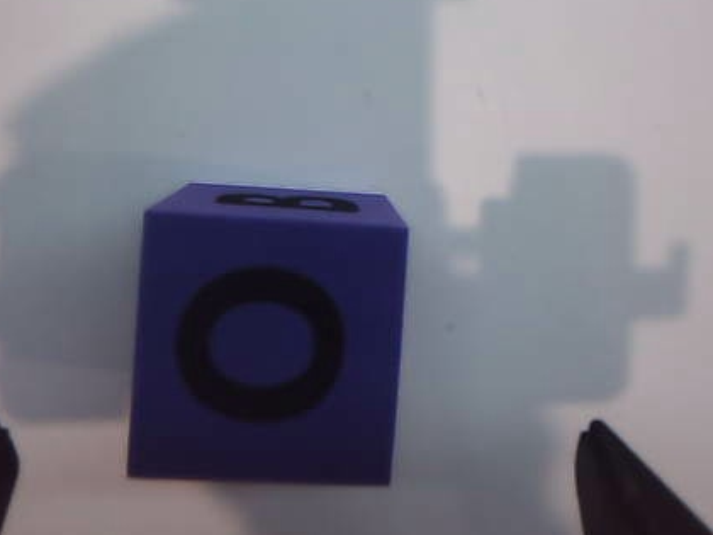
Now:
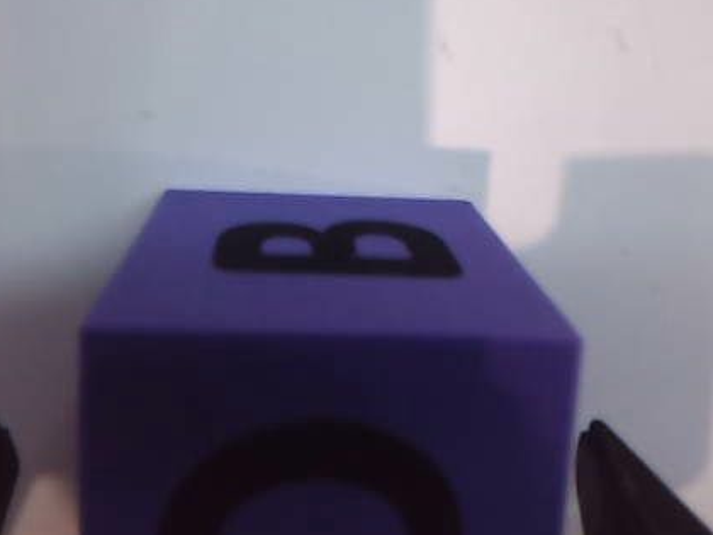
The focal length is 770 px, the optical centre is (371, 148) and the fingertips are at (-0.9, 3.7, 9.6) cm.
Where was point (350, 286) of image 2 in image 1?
[291, 210]
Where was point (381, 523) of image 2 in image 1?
[305, 329]
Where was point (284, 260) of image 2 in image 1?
[257, 203]
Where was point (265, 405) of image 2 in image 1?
[238, 254]
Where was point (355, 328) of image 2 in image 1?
[288, 216]
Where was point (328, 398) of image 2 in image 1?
[273, 252]
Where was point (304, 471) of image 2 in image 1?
[259, 294]
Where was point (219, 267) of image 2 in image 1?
[219, 203]
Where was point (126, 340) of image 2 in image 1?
[166, 213]
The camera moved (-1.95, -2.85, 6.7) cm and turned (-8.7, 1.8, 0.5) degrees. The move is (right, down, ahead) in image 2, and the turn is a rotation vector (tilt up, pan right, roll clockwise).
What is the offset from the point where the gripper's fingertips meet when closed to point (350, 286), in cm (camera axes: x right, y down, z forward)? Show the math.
In image 1: (291, 210)
Lens distortion: small
Without the rotation = (291, 210) rotated by (8.7, -1.8, -0.5) degrees = (267, 94)
Disparity in y = 94 - 286 = -192 px
Pixels from centre = 94 - 148 = -54 px
Depth = (focal length · move down - pixels from centre · move ahead) / disparity = (770 · (-2.85) - (-54) · 6.7) / (-192) = (-2194.5 - (-361.8)) / (-192) = -1832.7 / (-192) = 9.5 cm
Right of the camera = (x - centre x) · depth / focal length = (350 - 371) · 9.5 / 770 = -0.3 cm
Down from the camera = (y - centre y) · depth / focal length = (286 - 148) · 9.5 / 770 = 1.7 cm
From the fingertips = (right, down, depth) - fingertips = (-0.3, 1.7, 9.5) - (-0.9, 3.7, 9.6) = (0.6, -2.0, -0.1) cm
Between the fingers? maybe
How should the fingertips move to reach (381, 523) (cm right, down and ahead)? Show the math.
In image 1: (305, 329)
Lens distortion: small
Without the rotation = (305, 329) rotated by (8.7, -1.8, -0.5) degrees = (283, 210)
Disparity in y = 210 - 523 = -313 px
Pixels from centre = 210 - 148 = 62 px
Depth = (focal length · move down - pixels from centre · move ahead) / disparity = (770 · (-2.85) - 62 · 6.7) / (-313) = (-2194.5 - 415.4) / (-313) = -2609.9 / (-313) = 8.3 cm
Right of the camera = (x - centre x) · depth / focal length = (381 - 371) · 8.3 / 770 = 0.1 cm
Down from the camera = (y - centre y) · depth / focal length = (523 - 148) · 8.3 / 770 = 4.0 cm
From the fingertips = (right, down, depth) - fingertips = (0.1, 4.0, 8.3) - (-0.9, 3.7, 9.6) = (1.0, 0.3, -1.3) cm
Between the fingers? yes
